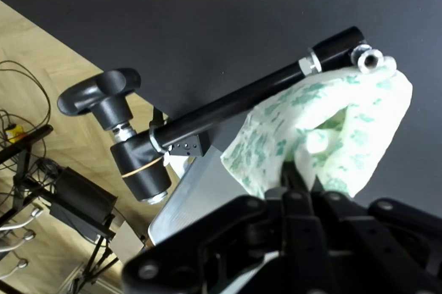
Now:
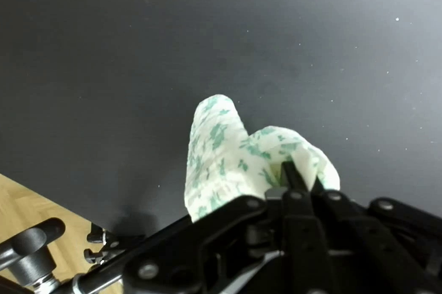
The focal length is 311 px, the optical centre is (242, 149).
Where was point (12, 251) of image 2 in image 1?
[96, 88]
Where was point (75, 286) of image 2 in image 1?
[152, 135]
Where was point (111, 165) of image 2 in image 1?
[176, 46]
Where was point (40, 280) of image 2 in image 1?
[119, 126]
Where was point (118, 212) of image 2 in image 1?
[180, 99]
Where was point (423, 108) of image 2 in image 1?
out of view
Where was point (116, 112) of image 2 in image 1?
out of view
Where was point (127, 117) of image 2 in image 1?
out of view
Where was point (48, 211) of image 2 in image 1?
hidden
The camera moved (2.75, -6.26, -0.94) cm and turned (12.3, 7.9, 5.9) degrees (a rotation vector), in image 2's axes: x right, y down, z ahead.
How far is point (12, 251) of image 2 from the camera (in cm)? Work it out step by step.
In image 1: (96, 88)
Lens distortion: small
With the camera's turn undone = (96, 88) rotated by (-12.3, -7.9, -5.9) degrees = (40, 172)
Shift in y = 172 - 251 = -79 px
Pixels from centre = 172 - 149 = 23 px
Depth = (focal length * move down - pixels from centre * move ahead) / shift = (311 * (-6.26) - 23 * (-0.94)) / (-79) = (-1946.86 - (-21.62)) / (-79) = -1925.24 / (-79) = 24.4 cm
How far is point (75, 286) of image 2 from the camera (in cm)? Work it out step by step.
In image 1: (152, 135)
Lens distortion: small
With the camera's turn undone = (152, 135) rotated by (-12.3, -7.9, -5.9) degrees = (104, 216)
Shift in y = 216 - 286 = -70 px
Pixels from centre = 216 - 149 = 67 px
Depth = (focal length * move down - pixels from centre * move ahead) / shift = (311 * (-6.26) - 67 * (-0.94)) / (-70) = (-1946.86 - (-62.98)) / (-70) = -1883.88 / (-70) = 26.9 cm
